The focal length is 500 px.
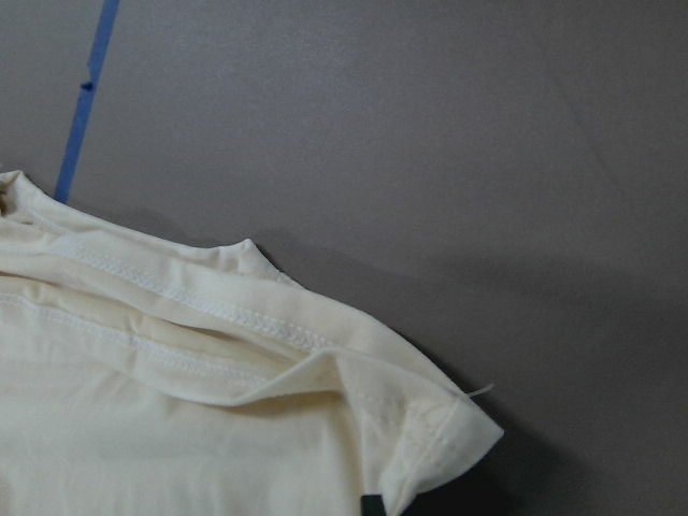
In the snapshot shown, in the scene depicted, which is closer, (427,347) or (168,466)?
(427,347)

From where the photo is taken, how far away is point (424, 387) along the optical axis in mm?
168

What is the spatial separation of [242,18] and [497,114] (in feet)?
0.396

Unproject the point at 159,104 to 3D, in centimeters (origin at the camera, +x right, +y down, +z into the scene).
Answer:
(-8.8, -7.2, 23.6)

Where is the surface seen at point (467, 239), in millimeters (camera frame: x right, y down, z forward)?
(44, -6, 181)

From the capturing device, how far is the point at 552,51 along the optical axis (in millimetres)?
172

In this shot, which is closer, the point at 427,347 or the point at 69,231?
the point at 427,347

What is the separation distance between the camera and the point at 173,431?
0.217 metres

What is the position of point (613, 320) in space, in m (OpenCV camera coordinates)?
(0.088, 0.021, 0.163)

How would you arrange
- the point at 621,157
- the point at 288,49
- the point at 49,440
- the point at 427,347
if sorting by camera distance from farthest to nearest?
the point at 49,440 → the point at 288,49 → the point at 427,347 → the point at 621,157

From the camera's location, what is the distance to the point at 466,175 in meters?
0.182

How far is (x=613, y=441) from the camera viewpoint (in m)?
0.162

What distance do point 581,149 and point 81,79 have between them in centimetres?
23.9

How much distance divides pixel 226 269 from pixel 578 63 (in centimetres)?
15.6

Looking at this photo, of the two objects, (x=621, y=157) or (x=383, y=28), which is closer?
(x=621, y=157)

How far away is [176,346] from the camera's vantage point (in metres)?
0.217

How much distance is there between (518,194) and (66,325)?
21.2 cm

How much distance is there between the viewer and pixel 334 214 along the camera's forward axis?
20.1 centimetres

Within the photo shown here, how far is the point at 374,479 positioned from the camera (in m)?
0.176

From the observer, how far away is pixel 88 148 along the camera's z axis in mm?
252

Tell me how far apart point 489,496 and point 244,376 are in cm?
10.3

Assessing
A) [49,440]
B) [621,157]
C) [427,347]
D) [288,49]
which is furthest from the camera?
[49,440]

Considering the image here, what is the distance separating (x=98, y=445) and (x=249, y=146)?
0.156 m
